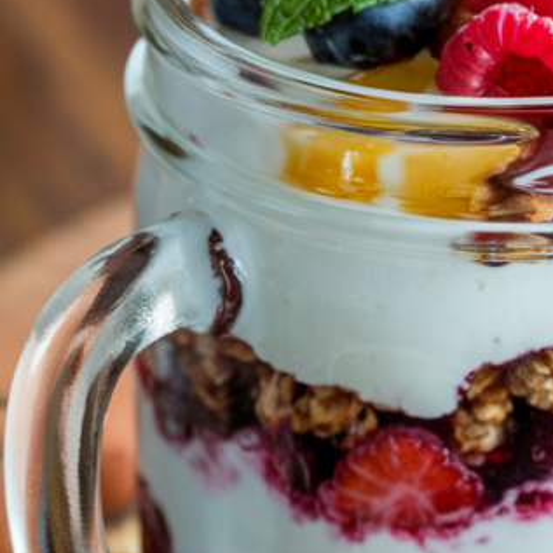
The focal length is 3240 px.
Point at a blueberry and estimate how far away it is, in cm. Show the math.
Pixel: (381, 30)
Opposite edges: (313, 53), (450, 4)
Apparent size = √((450 - 313)² + (53 - 4)²) = 145 px
Physical size ≈ 1.6 cm
Distance from the camera = focal length × physical size / apparent size = 3240 × 1.6 / 145 = 35.8 cm
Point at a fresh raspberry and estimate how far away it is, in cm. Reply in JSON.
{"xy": [534, 67], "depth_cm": 33.9}
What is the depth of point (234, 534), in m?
0.362
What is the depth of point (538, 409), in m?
0.338
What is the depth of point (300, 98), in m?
0.339
